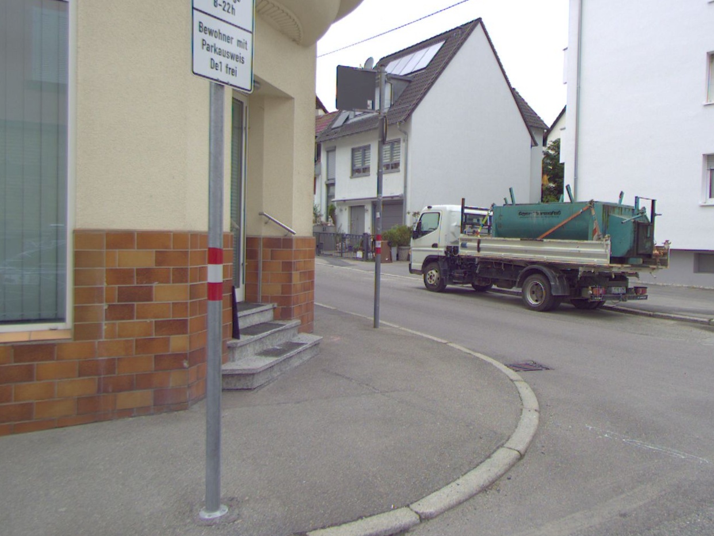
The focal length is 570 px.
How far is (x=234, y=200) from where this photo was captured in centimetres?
608

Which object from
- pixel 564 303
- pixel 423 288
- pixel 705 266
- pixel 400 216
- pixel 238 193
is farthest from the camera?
pixel 400 216

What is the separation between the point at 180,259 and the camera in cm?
429

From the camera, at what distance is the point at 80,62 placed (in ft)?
13.0

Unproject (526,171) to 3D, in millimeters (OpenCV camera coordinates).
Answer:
(9048, -4943, 29687)

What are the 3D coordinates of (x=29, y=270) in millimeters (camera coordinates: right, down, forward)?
(-2351, 10, 4204)

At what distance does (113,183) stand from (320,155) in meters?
28.1

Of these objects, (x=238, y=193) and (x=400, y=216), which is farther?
(x=400, y=216)

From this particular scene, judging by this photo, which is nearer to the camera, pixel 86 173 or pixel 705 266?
pixel 86 173

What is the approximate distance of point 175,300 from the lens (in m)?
4.28

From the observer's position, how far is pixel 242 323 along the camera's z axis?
18.1ft

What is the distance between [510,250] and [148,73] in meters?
9.34

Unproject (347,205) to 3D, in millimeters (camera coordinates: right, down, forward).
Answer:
(-455, -3179, 29617)

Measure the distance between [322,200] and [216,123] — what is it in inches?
1059

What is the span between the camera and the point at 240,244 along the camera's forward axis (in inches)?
242

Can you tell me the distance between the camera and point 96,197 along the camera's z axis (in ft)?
13.3

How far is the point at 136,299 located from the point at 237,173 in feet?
7.67

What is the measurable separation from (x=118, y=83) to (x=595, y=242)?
8821mm

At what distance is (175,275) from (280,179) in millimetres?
2212

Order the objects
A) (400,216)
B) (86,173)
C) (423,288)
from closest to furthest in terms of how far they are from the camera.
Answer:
(86,173) → (423,288) → (400,216)

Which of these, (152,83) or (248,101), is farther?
(248,101)

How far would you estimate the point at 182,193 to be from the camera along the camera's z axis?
433cm

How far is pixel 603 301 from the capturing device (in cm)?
1245
